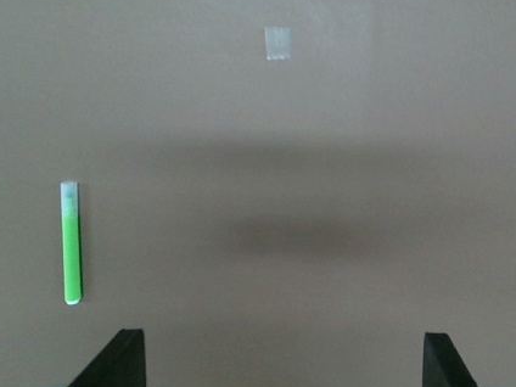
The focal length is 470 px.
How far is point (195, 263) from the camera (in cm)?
50.1
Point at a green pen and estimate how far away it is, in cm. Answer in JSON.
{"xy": [69, 188], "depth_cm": 48.0}
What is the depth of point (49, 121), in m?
0.468
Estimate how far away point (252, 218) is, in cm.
49.4
